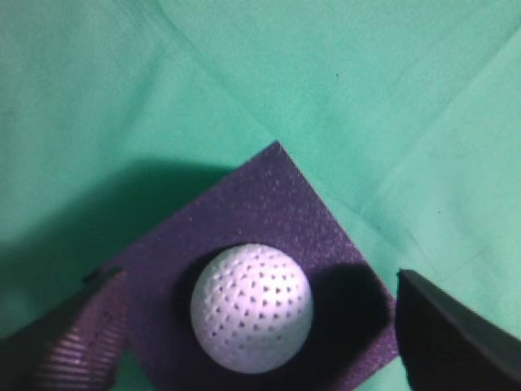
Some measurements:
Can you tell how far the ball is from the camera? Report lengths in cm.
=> About 12.2 cm.
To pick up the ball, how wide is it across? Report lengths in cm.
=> Best guess: 4.0 cm.
